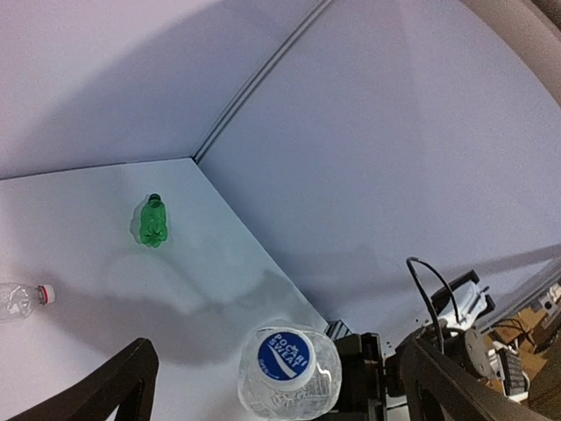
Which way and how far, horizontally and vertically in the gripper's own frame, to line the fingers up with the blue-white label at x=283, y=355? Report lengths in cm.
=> Right: 0.2 cm, then down: 3.2 cm.
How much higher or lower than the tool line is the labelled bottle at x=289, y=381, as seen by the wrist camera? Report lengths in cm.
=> Down: 4.0 cm.
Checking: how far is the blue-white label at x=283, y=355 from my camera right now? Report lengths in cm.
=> 12.9 cm.
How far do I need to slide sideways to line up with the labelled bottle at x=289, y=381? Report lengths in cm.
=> Right: 0.5 cm.
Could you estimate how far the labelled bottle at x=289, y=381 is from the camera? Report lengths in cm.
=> 12.4 cm.
